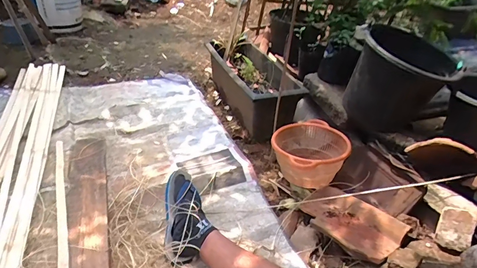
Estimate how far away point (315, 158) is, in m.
1.124
